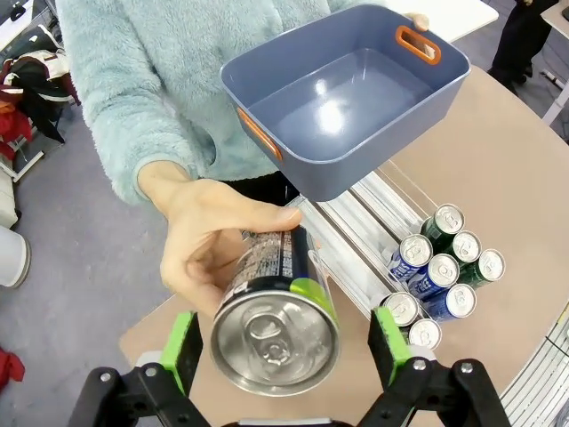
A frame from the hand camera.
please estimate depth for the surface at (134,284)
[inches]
Roughly 62.2 in

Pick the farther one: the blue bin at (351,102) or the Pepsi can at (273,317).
The blue bin

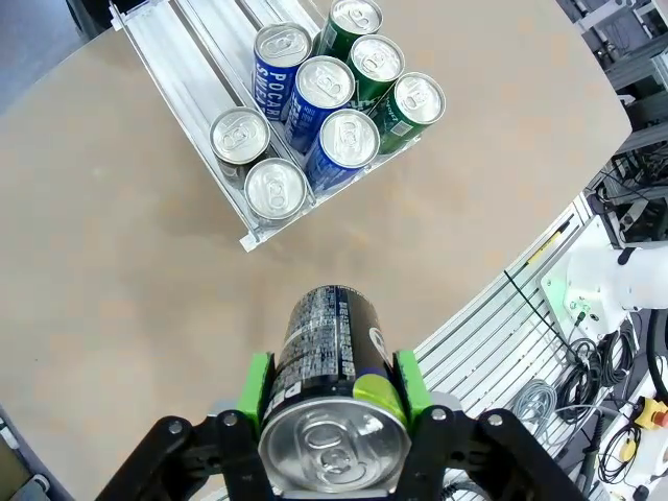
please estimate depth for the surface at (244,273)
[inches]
Roughly 16.7 in

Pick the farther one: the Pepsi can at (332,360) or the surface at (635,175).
The surface at (635,175)

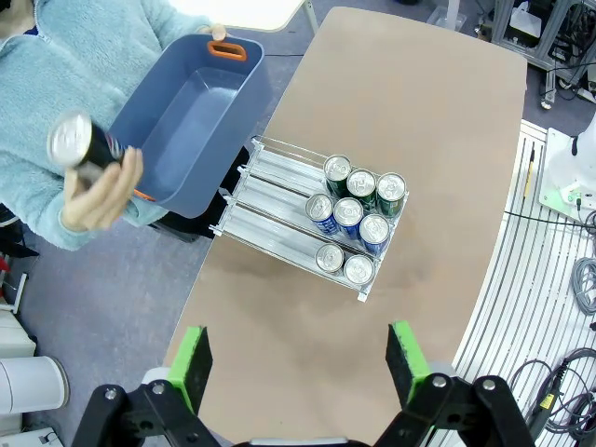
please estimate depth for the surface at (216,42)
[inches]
Roughly 19.8 in

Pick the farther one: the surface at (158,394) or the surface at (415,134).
The surface at (415,134)

